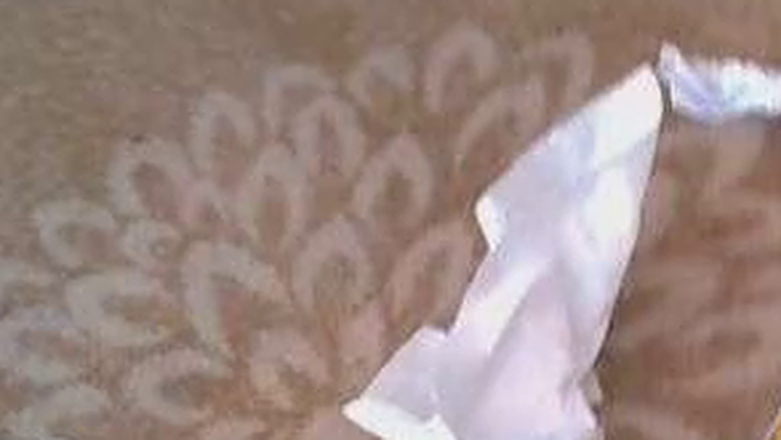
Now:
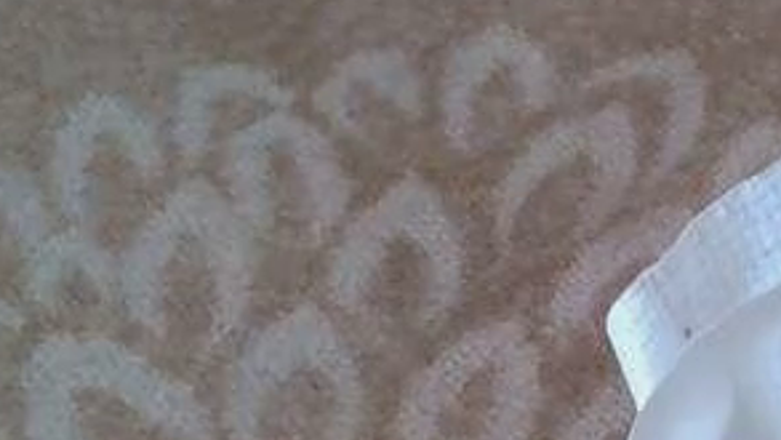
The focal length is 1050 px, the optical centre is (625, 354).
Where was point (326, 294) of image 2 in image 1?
[351, 210]
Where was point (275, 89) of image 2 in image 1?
[322, 79]
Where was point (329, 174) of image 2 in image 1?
[354, 134]
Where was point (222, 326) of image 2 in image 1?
[291, 233]
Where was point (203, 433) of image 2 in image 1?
[282, 295]
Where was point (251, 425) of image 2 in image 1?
[308, 289]
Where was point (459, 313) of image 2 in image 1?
[428, 216]
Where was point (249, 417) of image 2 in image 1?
[306, 284]
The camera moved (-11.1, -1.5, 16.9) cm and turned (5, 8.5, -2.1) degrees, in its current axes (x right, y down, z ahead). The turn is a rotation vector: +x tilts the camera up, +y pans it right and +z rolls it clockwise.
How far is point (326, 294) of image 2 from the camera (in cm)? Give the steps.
In image 1: (351, 210)
Lens distortion: small
Without the rotation = (351, 210) rotated by (-5, -8.5, 2.1) degrees = (184, 284)
Shift in x = 184 - 326 = -142 px
Pixels from centre = 184 - 625 = -441 px
Depth = (focal length × move right - pixels from centre × move ahead) / shift = (1050 × (-11.1) - (-441) × 16.9) / (-142) = (-11655 - (-7452.9)) / (-142) = -4202.1 / (-142) = 29.6 cm
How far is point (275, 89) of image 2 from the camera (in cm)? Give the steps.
In image 1: (322, 79)
Lens distortion: small
Without the rotation = (322, 79) rotated by (-5, -8.5, 2.1) degrees = (162, 149)
Shift in x = 162 - 275 = -113 px
Pixels from centre = 162 - 625 = -463 px
Depth = (focal length × move right - pixels from centre × move ahead) / shift = (1050 × (-11.1) - (-463) × 16.9) / (-113) = (-11655 - (-7824.7)) / (-113) = -3830.3 / (-113) = 33.9 cm
